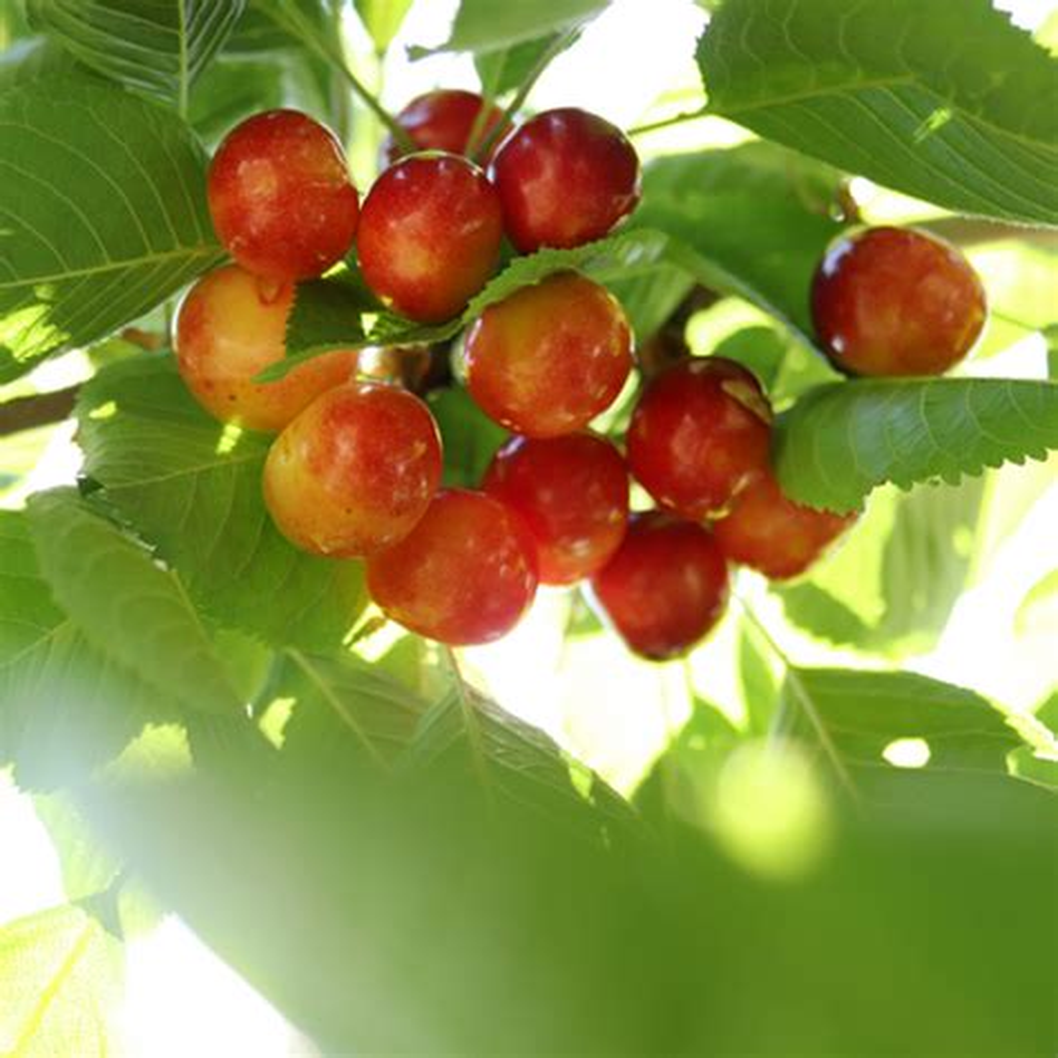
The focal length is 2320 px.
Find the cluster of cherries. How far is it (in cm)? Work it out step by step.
Position in the image: (518, 373)
Endpoints: (197, 286), (847, 521)
Size in pixels = sqrt((847 - 197)**2 + (521 - 286)**2) = 691 px
Actual size ~ 8.5 cm
Depth = focal length * actual size / size in pixels = 2320 * 8.5 / 691 = 28.5 cm
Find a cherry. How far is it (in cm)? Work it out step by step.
Position in the image: (244, 349)
Endpoints: (190, 289), (304, 407)
Size in pixels = sqrt((304 - 190)**2 + (407 - 289)**2) = 164 px
Actual size ~ 2.0 cm
Depth = focal length * actual size / size in pixels = 2320 * 2.0 / 164 = 28.3 cm
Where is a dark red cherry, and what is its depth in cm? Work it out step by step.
Position in the image: (896, 304)
Endpoints: (813, 293), (985, 313)
Size in pixels = sqrt((985 - 813)**2 + (313 - 293)**2) = 173 px
Actual size ~ 2.4 cm
Depth = focal length * actual size / size in pixels = 2320 * 2.4 / 173 = 32.2 cm
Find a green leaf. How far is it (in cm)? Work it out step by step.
Position in the image: (376, 324)
Endpoints: (260, 378), (666, 244)
Size in pixels = sqrt((666 - 260)**2 + (378 - 244)**2) = 428 px
Actual size ~ 5.1 cm
Depth = focal length * actual size / size in pixels = 2320 * 5.1 / 428 = 27.6 cm
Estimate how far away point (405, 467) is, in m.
0.278
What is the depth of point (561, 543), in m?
0.317
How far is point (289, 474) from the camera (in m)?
0.276
